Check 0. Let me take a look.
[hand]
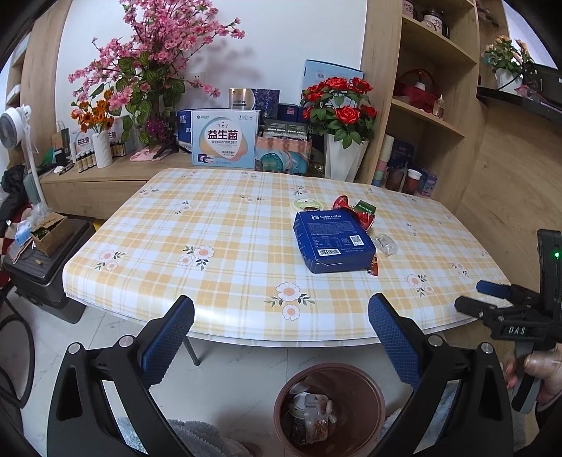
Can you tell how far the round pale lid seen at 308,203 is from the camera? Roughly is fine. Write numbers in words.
Fifty-five centimetres
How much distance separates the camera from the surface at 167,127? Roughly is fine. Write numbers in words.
Eighty-nine centimetres
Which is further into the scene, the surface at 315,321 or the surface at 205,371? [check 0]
The surface at 205,371
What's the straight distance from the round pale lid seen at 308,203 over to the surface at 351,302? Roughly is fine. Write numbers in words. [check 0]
Twenty-nine centimetres
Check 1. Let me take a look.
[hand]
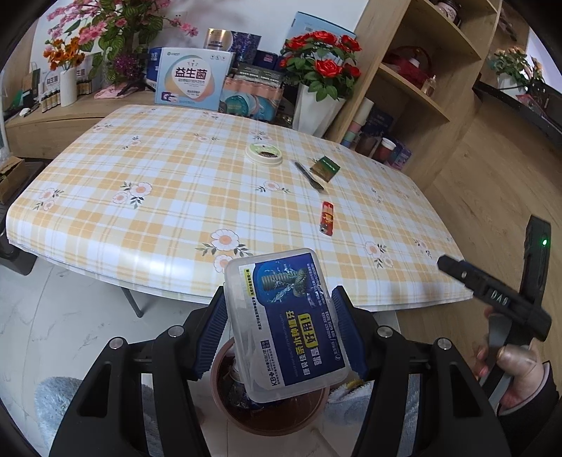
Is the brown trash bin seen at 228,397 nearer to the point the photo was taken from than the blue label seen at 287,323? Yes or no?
No
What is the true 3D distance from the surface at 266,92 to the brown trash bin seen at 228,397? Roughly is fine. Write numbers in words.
Ninety-three centimetres
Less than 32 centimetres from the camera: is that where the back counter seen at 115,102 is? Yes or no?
No
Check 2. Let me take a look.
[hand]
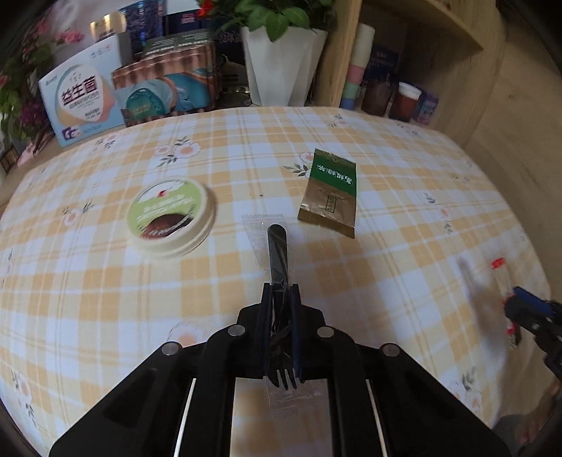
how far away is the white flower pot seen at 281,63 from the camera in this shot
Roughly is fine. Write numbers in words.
Thirty-one centimetres
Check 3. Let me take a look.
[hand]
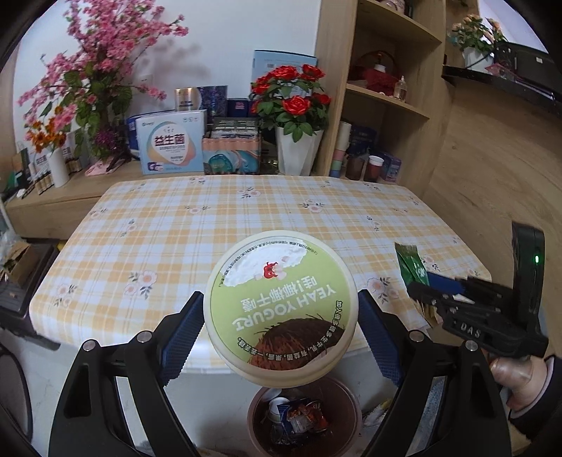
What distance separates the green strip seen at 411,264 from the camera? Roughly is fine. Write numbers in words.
Twenty-two centimetres
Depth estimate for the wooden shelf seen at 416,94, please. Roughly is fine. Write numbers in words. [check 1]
Fifty-eight centimetres
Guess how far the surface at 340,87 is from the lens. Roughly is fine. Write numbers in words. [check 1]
Fifty-nine centimetres
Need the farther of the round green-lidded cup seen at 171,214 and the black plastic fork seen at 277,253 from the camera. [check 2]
The round green-lidded cup
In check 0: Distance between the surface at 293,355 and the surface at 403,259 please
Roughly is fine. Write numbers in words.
Fifty-two centimetres
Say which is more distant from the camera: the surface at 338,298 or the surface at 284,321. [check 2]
The surface at 338,298
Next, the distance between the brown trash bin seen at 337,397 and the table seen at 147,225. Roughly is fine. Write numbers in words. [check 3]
Sixty-five centimetres
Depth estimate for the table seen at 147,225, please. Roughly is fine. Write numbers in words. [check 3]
Forty-five centimetres
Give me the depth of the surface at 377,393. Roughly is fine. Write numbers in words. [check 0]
Thirty-seven centimetres
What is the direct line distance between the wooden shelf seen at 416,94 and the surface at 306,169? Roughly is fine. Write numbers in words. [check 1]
Sixty-one centimetres
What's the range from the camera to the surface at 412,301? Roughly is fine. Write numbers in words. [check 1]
Thirty-five centimetres
